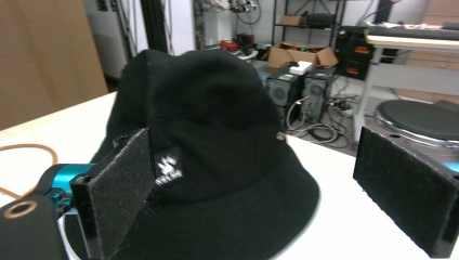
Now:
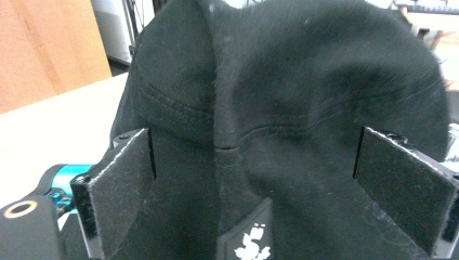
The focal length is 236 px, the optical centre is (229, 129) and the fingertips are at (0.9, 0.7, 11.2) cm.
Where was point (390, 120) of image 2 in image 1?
[245, 110]
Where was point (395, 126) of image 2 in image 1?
[249, 113]
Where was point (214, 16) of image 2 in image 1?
[150, 67]
